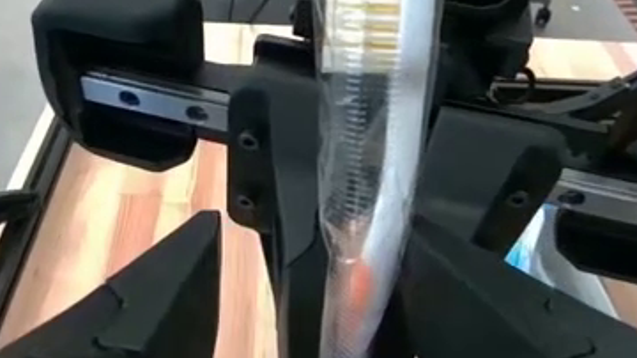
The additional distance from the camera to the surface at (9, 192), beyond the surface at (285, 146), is thirty-one centimetres.
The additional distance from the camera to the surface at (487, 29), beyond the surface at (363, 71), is six centimetres.
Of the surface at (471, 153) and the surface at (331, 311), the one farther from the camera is the surface at (471, 153).
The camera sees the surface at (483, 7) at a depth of fifteen centimetres.
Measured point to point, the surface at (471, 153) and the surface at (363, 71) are five centimetres apart.
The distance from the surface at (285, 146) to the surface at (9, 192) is thirty-nine centimetres.
